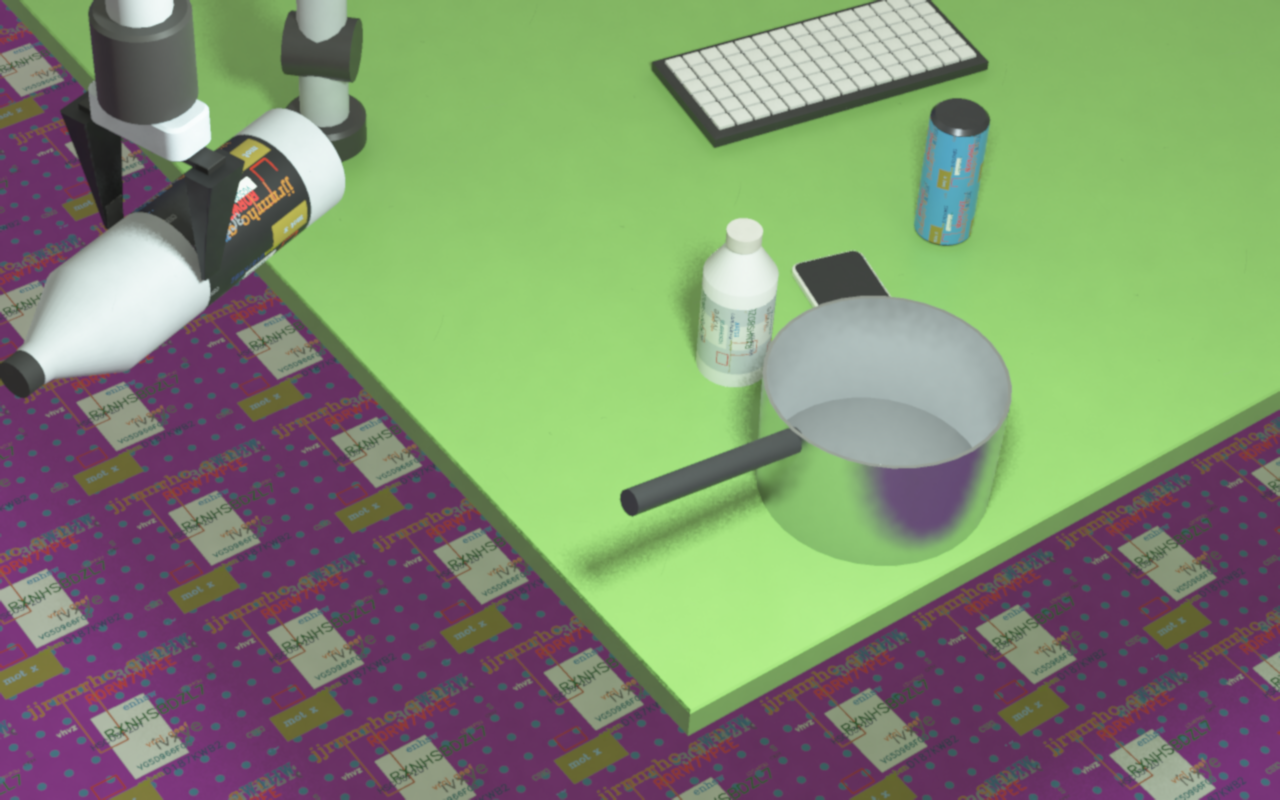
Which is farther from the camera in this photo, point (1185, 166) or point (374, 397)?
point (1185, 166)

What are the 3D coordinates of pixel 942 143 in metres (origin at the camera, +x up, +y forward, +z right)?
(0.225, 2.483, 0.265)

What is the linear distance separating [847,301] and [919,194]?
251 mm

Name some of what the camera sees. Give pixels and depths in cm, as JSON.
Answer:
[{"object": "pot", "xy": [869, 411], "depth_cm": 239.9}, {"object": "bottle", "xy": [737, 307], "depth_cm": 235.5}]

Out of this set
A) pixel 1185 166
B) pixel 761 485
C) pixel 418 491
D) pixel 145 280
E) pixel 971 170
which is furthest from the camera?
pixel 418 491

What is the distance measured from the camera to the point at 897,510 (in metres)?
2.230

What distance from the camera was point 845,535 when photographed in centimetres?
225.8

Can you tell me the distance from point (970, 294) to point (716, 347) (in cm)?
26.6

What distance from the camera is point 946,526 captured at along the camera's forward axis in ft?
7.429

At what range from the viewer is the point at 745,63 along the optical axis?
2.718 metres

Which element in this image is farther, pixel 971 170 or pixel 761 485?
pixel 971 170

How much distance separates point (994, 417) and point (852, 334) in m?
0.139

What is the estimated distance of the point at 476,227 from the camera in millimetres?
2553

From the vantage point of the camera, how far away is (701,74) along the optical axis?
2.702 meters

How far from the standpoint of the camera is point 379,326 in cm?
245.3

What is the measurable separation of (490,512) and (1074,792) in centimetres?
115.3

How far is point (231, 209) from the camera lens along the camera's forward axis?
6.569 ft

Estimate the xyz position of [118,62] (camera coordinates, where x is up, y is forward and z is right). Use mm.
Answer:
(227, 1904, -350)
